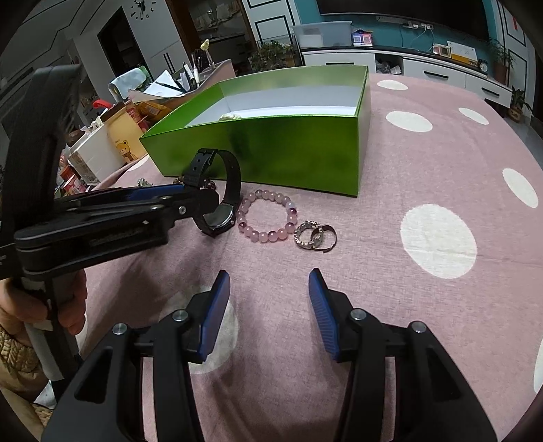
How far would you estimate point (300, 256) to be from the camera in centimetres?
15.2

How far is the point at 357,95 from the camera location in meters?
0.264

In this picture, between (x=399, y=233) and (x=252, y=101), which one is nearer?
(x=399, y=233)

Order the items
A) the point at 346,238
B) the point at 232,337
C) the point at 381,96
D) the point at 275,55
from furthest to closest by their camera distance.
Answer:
the point at 275,55 > the point at 381,96 > the point at 346,238 > the point at 232,337

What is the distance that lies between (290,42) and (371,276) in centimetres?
221.7

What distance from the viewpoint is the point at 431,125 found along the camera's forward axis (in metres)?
0.218

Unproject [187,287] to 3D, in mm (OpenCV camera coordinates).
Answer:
(-68, 54, 158)

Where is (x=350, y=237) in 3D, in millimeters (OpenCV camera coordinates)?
(59, 12, 150)

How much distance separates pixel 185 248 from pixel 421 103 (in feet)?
1.420

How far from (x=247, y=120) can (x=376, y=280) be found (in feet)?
0.498

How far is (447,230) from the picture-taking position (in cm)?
12.7

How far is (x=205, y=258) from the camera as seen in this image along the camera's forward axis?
172mm

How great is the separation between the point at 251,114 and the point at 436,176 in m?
0.312

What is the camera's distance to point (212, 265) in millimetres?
166

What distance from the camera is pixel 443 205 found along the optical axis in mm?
142

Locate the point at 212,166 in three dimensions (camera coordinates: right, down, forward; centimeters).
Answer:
(-6.4, -6.0, 22.2)

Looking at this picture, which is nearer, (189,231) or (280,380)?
(280,380)

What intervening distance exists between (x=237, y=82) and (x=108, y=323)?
0.412 m

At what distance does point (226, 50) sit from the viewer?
8.425 ft

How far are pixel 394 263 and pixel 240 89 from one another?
37.3 centimetres

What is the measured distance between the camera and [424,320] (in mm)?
96

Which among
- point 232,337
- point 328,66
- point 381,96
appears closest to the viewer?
point 232,337

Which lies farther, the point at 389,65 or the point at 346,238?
the point at 389,65
